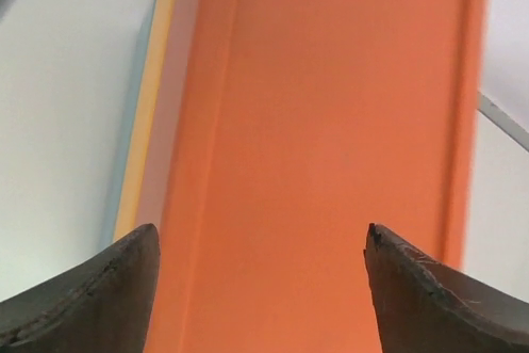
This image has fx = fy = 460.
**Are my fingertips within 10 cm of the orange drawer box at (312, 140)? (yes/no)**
Yes

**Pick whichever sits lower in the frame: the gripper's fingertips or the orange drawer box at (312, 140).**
The gripper's fingertips

